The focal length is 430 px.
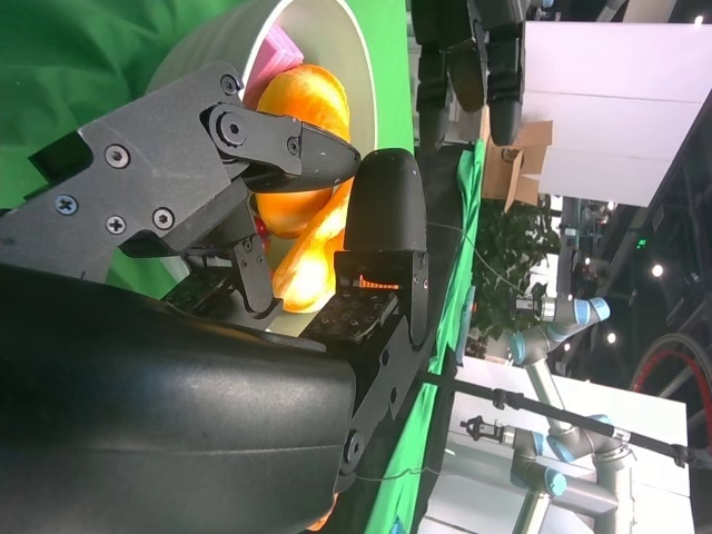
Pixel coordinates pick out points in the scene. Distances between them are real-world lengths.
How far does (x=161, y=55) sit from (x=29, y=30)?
0.066 meters

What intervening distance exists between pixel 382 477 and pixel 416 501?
1.169 ft

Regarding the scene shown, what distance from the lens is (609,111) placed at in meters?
2.279

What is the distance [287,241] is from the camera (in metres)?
0.279

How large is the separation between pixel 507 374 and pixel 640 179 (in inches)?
58.32

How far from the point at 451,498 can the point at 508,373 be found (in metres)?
0.613

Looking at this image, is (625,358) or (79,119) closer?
(79,119)

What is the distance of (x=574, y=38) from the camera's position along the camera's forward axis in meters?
2.094

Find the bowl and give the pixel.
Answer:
(367, 67)

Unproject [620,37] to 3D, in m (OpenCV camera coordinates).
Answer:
(1.232, -1.091, 2.037)

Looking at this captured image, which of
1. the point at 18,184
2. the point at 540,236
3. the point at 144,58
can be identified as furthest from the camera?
the point at 540,236

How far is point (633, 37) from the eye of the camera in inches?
79.61

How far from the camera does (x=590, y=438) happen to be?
1614 millimetres

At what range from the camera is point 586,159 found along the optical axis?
98.56 inches

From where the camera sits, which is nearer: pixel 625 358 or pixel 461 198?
pixel 461 198

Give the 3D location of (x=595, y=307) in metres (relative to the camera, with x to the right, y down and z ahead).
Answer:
(0.700, 0.126, 1.286)

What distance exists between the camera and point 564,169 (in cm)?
258.7

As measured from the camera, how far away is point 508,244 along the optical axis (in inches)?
174.01
